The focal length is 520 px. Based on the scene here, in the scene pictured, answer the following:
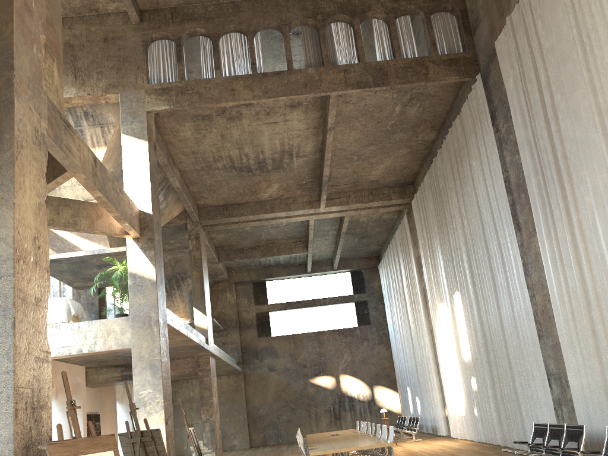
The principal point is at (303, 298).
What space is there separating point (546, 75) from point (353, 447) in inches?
299

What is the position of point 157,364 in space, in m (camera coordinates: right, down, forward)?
(-3.08, 1.39, 10.98)

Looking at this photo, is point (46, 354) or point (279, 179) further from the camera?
point (279, 179)

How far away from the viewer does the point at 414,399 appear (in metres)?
22.9

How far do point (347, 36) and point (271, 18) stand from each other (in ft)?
6.32

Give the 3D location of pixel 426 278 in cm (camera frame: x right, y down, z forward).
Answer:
(440, -74, 1882)

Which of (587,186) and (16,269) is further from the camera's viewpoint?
(587,186)

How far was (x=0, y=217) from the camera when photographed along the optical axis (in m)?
4.41

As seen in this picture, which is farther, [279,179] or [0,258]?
[279,179]

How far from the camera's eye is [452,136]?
566 inches

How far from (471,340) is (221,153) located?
9.17 metres

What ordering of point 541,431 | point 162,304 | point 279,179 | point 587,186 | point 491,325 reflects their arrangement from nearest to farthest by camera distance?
point 587,186 → point 541,431 → point 162,304 → point 491,325 → point 279,179

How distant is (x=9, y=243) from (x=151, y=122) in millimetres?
9169

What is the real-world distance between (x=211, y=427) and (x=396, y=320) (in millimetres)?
39696

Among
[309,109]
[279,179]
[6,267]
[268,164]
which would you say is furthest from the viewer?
[279,179]

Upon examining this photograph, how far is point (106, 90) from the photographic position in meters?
12.3

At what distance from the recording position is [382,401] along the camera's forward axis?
89.6ft

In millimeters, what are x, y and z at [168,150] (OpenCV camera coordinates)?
(-3939, -4299, 15151)

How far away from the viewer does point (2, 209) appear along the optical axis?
443 cm

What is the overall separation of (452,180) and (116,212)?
362 inches

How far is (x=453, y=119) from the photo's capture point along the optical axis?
14.7 m

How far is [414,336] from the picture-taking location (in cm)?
2157

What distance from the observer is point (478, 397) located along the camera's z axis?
14.5m
